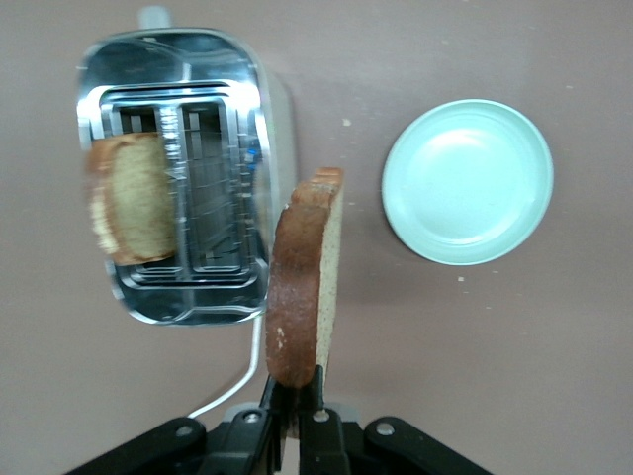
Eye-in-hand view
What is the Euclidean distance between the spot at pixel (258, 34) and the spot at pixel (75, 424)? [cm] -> It's about 64 cm.
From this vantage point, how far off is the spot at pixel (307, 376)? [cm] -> Depth: 14 cm.
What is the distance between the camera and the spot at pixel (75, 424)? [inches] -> Around 24 in.
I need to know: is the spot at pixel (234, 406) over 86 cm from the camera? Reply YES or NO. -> NO.
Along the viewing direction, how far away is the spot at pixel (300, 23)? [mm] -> About 447 mm.
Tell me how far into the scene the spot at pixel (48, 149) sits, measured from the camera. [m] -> Roughly 0.50 m from the viewpoint.
